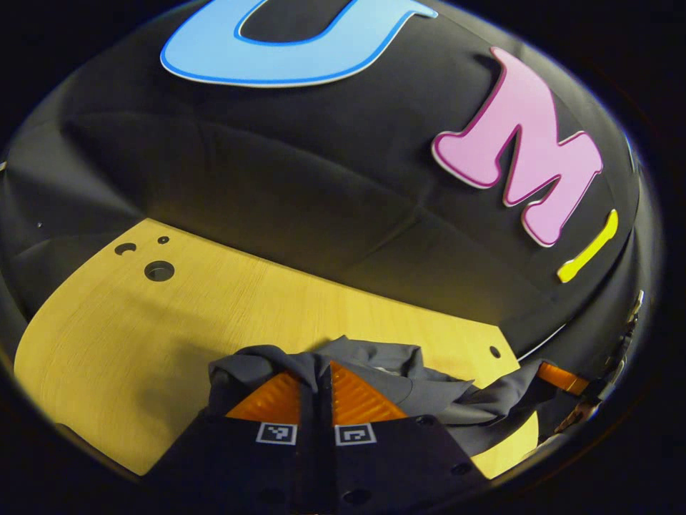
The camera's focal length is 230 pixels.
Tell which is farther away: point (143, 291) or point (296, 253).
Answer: point (296, 253)
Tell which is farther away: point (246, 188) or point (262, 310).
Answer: point (262, 310)
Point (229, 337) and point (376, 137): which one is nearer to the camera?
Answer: point (376, 137)
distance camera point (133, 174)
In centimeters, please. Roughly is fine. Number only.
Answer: 23
